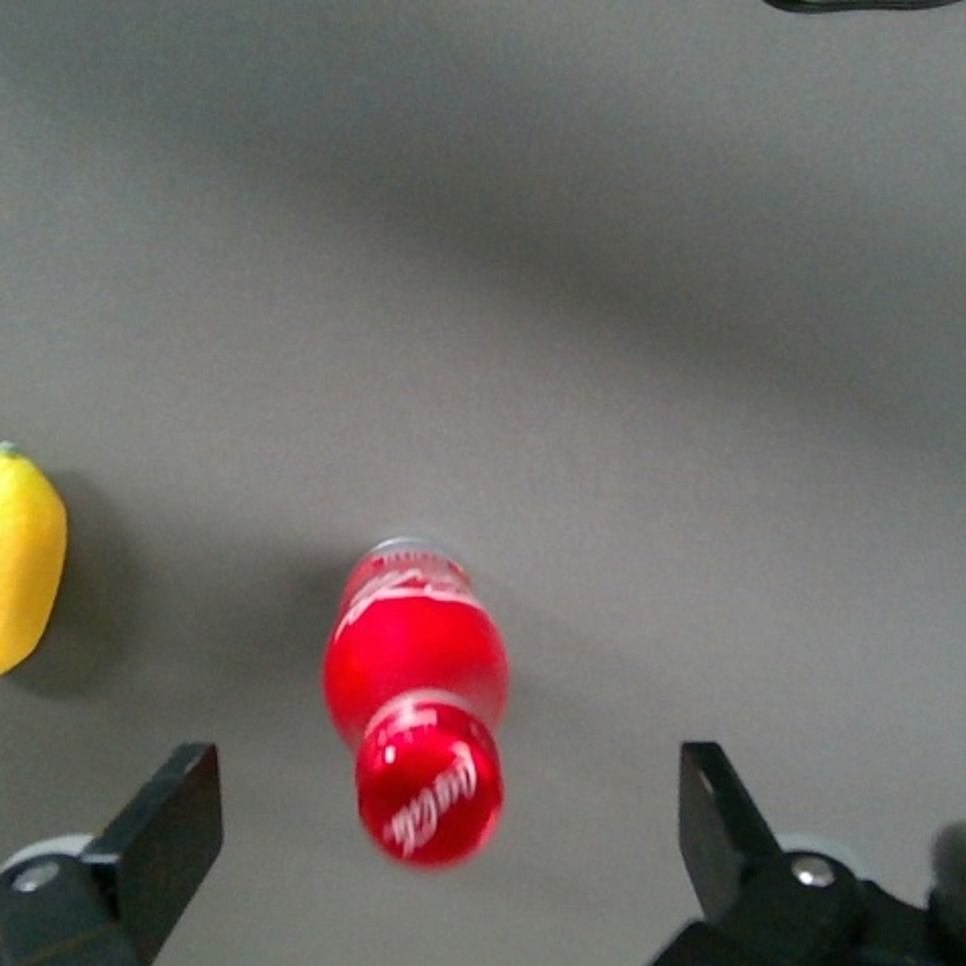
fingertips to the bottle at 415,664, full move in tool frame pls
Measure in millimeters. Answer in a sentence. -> Relative to the gripper's fingertips, the bottle at 415,664 is positioned 8 millimetres to the left, 9 millimetres up and 28 millimetres forward.
